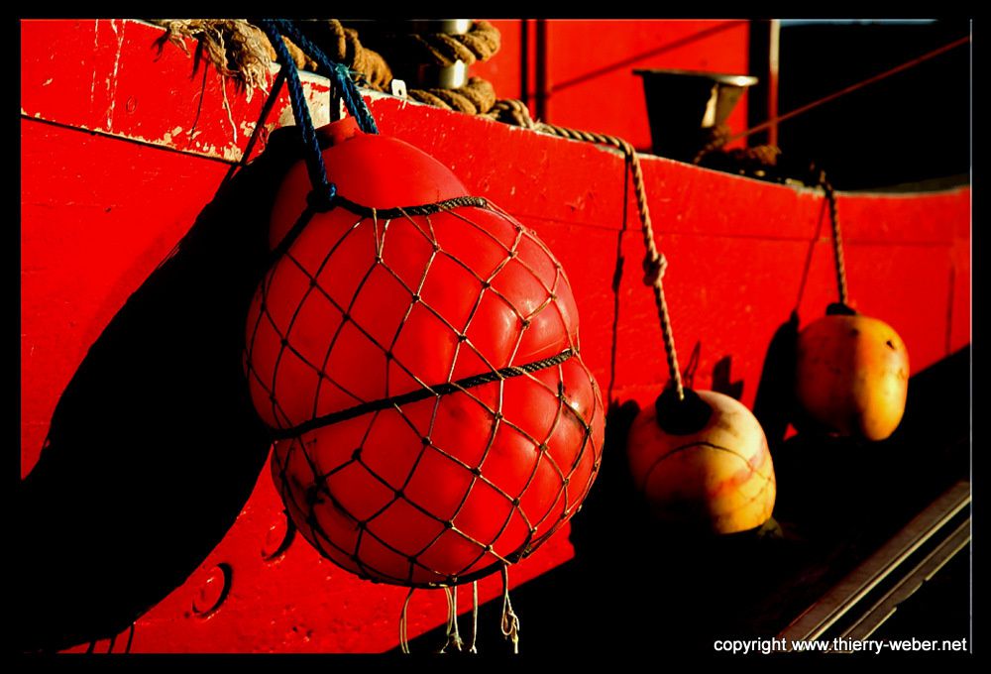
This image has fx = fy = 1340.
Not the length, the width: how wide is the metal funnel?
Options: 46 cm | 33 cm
33 cm
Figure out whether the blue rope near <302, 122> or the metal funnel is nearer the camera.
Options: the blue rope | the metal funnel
the blue rope
